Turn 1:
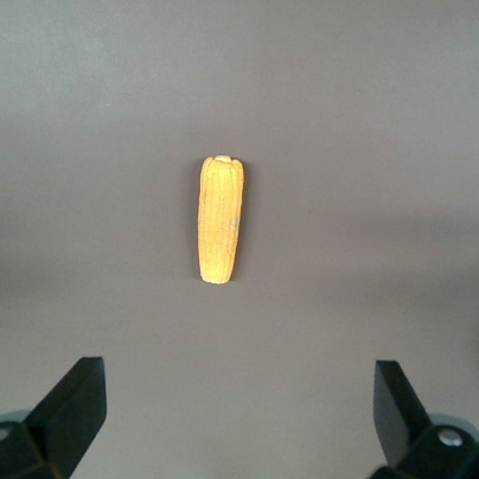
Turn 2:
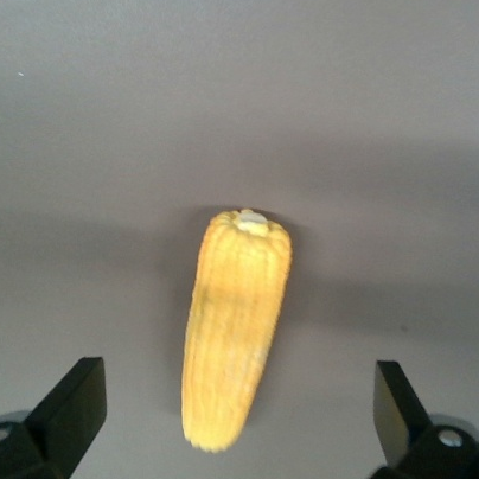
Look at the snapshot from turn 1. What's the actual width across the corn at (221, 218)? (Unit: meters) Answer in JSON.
{"estimate_m": 0.052}
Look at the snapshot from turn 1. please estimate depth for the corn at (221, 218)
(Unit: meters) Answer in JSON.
{"estimate_m": 0.535}
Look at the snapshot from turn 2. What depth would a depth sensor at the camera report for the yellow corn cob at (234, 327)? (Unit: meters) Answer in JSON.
{"estimate_m": 0.248}
